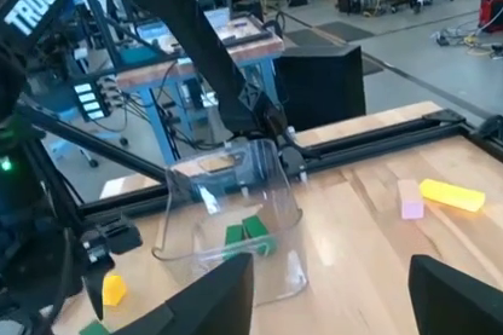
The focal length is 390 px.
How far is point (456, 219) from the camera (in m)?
0.53
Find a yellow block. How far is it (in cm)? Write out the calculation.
Position in the image: (457, 196)
Opposite edges: (420, 187), (482, 203)
Size in the image = sqrt((482 - 420)**2 + (203 - 187)**2) = 64 px
True size ~ 8.8 cm
Distance = focal length * true size / size in the image = 390 * 8.8 / 64 = 53.6 cm
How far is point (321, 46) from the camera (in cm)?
265.1
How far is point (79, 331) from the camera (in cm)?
46.8
